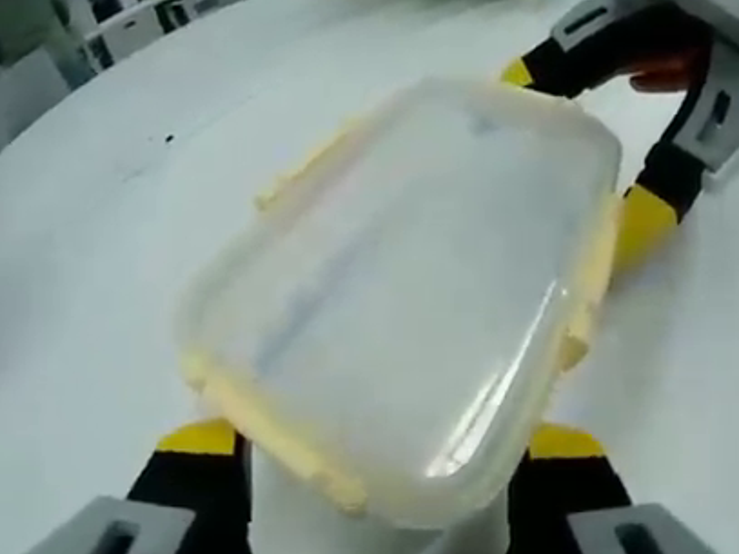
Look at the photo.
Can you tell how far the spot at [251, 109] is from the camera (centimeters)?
Roughly 33.4 cm

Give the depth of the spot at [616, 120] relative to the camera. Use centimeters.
Roughly 25.9 cm

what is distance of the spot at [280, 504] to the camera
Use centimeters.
Roughly 13.6 cm

